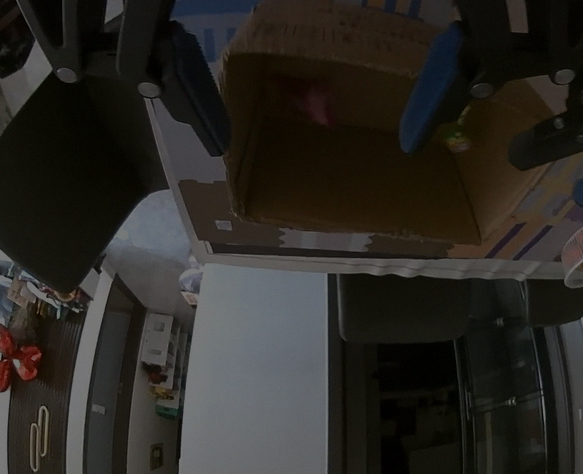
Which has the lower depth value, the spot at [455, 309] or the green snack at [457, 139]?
The green snack at [457, 139].
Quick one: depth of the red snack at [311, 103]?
Around 259 millimetres.
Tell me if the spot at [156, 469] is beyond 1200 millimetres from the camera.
Yes.
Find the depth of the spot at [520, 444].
Around 1070 millimetres.
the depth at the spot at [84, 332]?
Around 1883 millimetres.
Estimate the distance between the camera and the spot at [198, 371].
Around 1181 millimetres.
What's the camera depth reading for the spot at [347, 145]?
Around 302 millimetres.
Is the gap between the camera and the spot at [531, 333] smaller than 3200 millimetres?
Yes.
